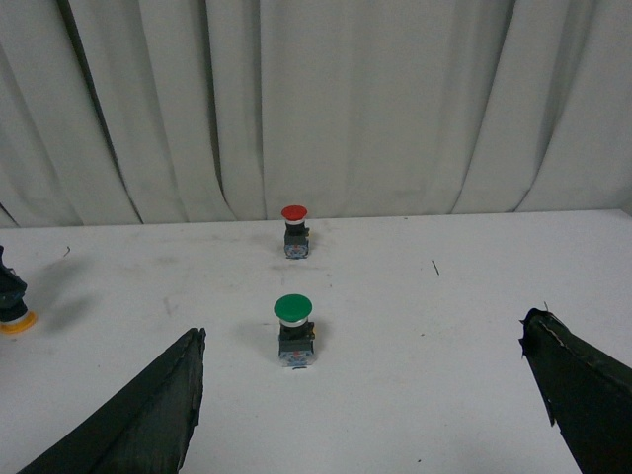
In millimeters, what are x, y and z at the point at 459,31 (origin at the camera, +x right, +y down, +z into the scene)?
(195, -288, 531)

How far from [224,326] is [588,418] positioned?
443 millimetres

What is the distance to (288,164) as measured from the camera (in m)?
0.64

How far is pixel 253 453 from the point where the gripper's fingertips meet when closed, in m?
0.30

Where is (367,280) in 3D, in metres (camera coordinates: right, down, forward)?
(0.071, 0.055, 0.553)

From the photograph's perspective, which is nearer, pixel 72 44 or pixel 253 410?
pixel 253 410

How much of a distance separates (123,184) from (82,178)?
0.210 ft

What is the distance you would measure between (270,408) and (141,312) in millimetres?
234

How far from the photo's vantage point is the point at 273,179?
0.66m

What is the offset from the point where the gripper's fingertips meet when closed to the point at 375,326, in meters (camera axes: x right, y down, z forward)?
(0.063, 0.080, 0.375)

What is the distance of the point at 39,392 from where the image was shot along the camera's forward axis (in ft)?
1.34

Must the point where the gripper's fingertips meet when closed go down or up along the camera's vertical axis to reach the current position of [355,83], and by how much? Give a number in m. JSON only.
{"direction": "up", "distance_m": 0.251}

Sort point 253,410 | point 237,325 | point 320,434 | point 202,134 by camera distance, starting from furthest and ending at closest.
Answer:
1. point 202,134
2. point 237,325
3. point 253,410
4. point 320,434

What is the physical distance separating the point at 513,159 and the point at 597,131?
12.9cm

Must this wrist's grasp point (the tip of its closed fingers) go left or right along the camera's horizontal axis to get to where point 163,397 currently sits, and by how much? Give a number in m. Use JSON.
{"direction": "left", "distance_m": 0.038}

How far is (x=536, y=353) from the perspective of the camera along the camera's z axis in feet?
0.31

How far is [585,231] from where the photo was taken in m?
0.65

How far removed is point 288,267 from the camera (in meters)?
0.59

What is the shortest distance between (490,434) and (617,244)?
447mm

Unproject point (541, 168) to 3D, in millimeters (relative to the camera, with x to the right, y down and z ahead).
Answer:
(371, -121, 644)

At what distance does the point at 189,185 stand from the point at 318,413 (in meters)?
0.44

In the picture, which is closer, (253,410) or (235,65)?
(253,410)

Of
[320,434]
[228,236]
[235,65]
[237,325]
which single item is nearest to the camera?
[320,434]

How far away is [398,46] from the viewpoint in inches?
21.20

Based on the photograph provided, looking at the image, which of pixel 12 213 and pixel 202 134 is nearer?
pixel 202 134

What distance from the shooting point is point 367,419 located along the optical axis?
0.37 metres

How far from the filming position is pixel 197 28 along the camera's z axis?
52.0 centimetres
